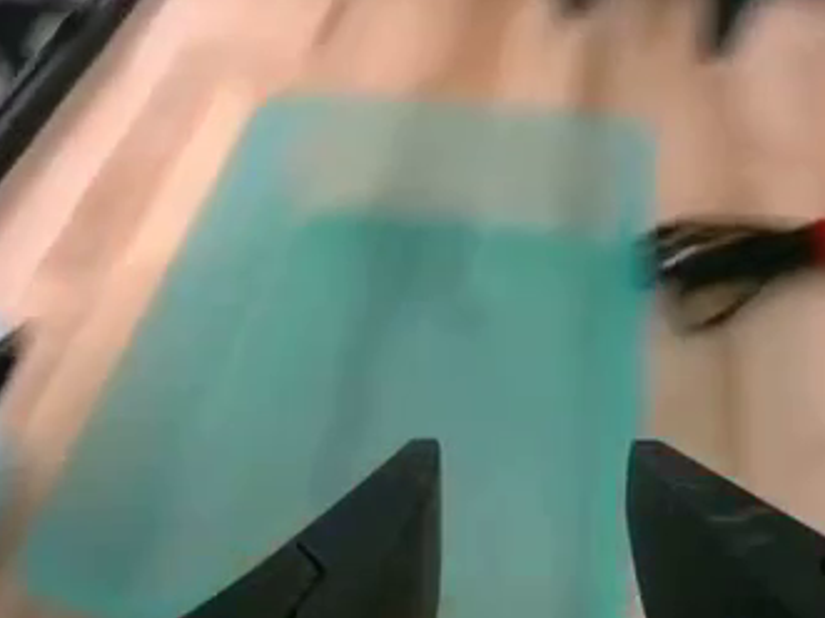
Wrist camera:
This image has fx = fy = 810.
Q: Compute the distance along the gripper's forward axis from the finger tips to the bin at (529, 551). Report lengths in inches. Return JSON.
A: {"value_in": 6.6}
